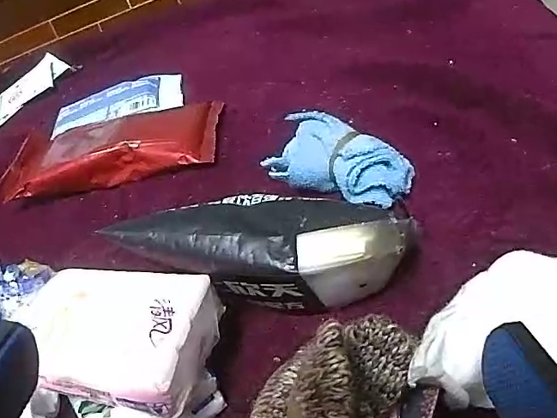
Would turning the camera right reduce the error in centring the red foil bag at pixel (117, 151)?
No
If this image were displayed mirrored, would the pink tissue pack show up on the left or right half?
Right
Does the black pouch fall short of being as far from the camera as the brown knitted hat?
No
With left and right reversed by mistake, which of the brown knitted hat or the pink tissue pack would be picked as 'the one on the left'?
The brown knitted hat
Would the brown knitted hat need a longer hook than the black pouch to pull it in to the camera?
No
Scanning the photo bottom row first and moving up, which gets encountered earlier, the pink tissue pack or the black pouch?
The pink tissue pack
